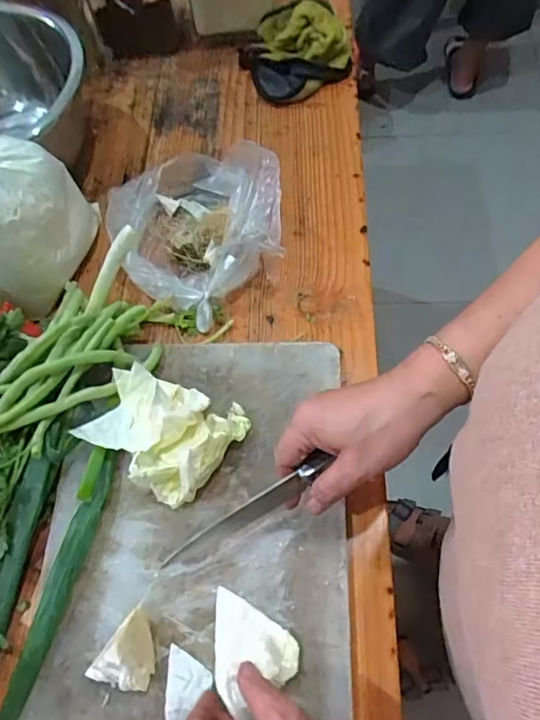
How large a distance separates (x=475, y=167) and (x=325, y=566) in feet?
4.96

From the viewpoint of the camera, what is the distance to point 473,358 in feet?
1.10

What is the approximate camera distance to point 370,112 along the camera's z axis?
5.107ft

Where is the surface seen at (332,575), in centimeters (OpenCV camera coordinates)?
(4.9, 17.0, 41.7)

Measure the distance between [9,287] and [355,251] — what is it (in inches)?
13.56

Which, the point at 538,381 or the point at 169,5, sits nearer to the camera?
the point at 538,381

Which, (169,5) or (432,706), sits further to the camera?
(432,706)

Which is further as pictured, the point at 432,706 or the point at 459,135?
the point at 459,135

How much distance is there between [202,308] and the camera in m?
0.52

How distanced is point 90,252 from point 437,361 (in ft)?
1.29

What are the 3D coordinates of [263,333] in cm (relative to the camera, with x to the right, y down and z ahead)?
(-0.7, -2.7, 52.4)

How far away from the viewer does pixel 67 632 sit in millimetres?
411

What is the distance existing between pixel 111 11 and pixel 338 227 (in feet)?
1.43

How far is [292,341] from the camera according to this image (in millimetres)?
509

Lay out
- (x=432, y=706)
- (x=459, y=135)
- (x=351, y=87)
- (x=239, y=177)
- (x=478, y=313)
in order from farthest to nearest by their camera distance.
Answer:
(x=459, y=135), (x=432, y=706), (x=351, y=87), (x=239, y=177), (x=478, y=313)

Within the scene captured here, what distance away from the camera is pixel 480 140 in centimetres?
157.4

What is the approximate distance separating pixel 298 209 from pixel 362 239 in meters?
0.08

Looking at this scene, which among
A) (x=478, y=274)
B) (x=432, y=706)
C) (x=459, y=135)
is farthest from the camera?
(x=478, y=274)

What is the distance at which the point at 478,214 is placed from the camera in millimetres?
1688

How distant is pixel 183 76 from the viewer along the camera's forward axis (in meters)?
0.69

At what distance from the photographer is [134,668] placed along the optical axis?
1.237 feet

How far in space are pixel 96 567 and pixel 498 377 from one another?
35.2 cm

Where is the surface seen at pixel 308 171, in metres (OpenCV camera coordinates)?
(0.044, -0.218, 0.613)
